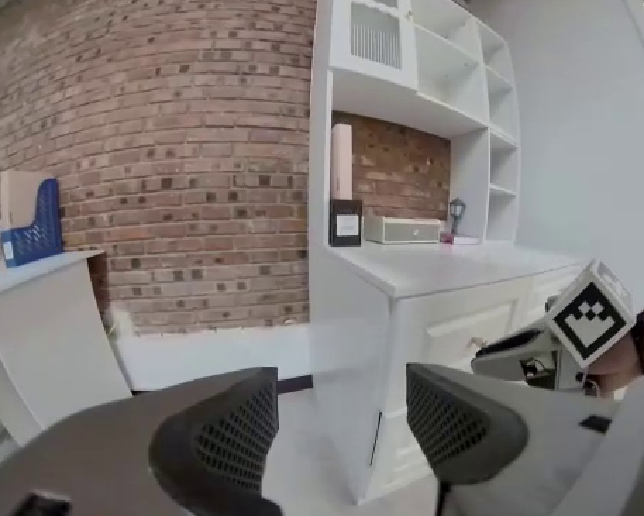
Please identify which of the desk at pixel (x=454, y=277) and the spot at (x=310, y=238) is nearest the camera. desk at pixel (x=454, y=277)
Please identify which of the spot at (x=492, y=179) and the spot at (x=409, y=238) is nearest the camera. spot at (x=409, y=238)
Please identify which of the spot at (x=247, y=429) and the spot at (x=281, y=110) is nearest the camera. spot at (x=247, y=429)
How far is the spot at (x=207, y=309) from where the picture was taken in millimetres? 831
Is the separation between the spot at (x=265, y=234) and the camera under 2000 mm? Yes
